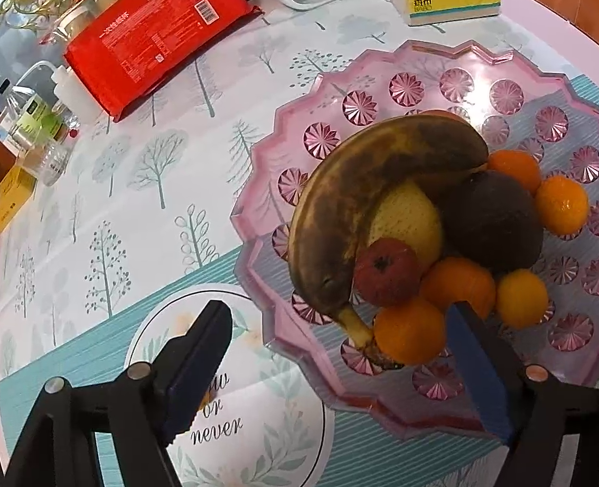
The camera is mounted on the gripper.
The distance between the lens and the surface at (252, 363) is 0.235 m.
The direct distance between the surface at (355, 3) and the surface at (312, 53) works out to 0.138 m.
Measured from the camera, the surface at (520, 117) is 0.198 m away.
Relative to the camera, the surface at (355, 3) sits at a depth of 0.382 m.
